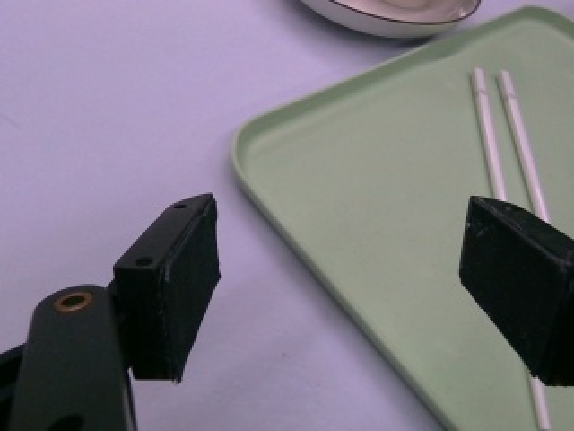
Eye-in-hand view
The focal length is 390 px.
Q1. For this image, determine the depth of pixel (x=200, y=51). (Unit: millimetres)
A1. Roughly 269 millimetres from the viewpoint.

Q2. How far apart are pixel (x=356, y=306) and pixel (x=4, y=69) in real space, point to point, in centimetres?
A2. It comes to 23.8 centimetres.

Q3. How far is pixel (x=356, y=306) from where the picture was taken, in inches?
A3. Roughly 6.7 inches from the viewpoint.

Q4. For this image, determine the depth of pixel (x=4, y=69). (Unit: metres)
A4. Roughly 0.230 metres.

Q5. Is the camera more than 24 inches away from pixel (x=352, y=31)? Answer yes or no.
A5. no

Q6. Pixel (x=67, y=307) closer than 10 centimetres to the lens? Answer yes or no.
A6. yes

